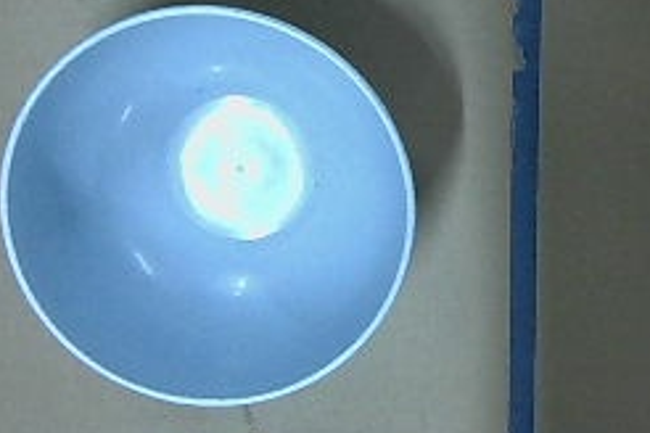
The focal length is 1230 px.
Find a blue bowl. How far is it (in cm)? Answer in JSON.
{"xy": [207, 196], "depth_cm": 45.2}
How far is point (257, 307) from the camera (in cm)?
44.3
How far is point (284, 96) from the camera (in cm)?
43.7
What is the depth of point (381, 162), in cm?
41.6
